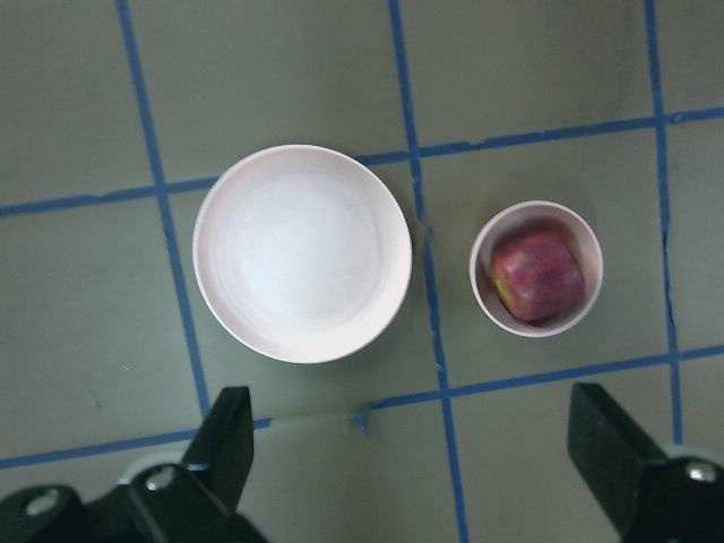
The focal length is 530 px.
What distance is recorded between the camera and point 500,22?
0.486 m

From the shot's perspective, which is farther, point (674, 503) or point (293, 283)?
point (293, 283)

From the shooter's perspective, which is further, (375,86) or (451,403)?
(451,403)

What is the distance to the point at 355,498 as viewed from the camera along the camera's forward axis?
0.545m

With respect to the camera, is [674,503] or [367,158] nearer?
[674,503]

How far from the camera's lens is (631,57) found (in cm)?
49.9

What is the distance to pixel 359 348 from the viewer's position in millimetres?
492

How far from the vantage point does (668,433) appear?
0.559m

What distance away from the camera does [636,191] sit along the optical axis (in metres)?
0.519

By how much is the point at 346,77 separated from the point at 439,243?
177mm

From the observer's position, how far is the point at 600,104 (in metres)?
0.503

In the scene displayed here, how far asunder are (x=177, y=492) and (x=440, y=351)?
0.447m

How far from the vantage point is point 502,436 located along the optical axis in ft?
1.791

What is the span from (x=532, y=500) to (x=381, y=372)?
216mm

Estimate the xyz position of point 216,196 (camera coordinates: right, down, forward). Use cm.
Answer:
(-13.6, -6.5, 46.8)

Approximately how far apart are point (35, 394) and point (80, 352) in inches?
2.42

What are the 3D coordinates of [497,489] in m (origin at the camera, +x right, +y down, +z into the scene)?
(0.132, 0.230, 0.554)
